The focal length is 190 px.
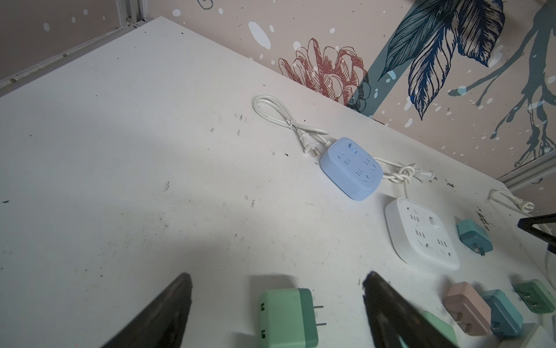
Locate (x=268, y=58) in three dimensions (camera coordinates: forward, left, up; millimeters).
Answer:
(491, 21, 261)

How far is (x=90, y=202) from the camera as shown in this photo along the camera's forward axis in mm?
181

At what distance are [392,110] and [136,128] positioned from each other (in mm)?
610

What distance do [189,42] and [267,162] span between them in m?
0.315

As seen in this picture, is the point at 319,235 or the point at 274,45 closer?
the point at 319,235

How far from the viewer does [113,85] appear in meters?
0.269

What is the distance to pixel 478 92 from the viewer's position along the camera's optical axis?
51.2 cm

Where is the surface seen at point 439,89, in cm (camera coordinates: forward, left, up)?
(51.5, -43.0, 19.9)

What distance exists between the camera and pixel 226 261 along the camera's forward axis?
0.196 metres

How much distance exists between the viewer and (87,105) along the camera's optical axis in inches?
9.35

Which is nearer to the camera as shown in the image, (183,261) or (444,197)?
(183,261)

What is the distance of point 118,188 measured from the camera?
0.197 m

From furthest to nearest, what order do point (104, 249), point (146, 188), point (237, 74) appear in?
point (237, 74)
point (146, 188)
point (104, 249)

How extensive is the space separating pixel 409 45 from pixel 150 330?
2.016 ft

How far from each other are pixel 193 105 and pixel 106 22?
0.294m

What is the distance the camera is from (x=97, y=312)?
0.143 meters

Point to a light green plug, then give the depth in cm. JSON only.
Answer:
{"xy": [285, 316], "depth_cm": 16.3}

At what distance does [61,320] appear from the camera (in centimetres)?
13.5
